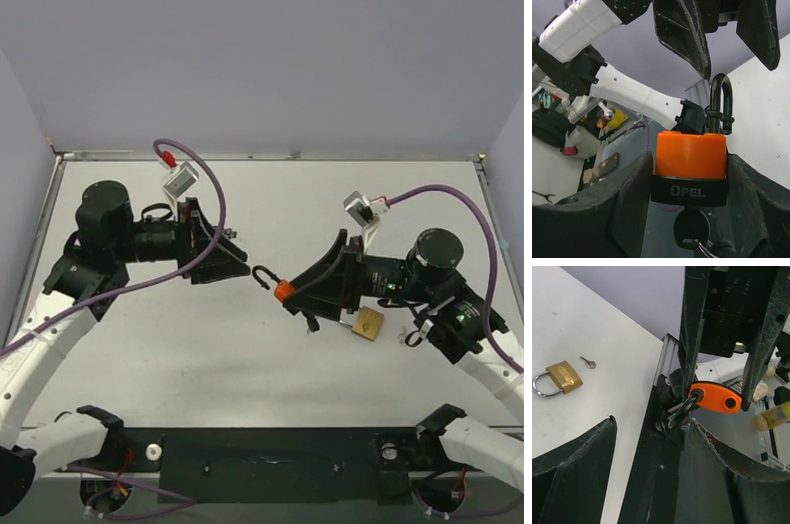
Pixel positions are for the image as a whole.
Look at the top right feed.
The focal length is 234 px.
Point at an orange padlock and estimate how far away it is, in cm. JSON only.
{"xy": [689, 154], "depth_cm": 13.6}
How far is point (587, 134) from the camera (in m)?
2.415
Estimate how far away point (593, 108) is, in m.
1.391
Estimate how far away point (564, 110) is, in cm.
227.0
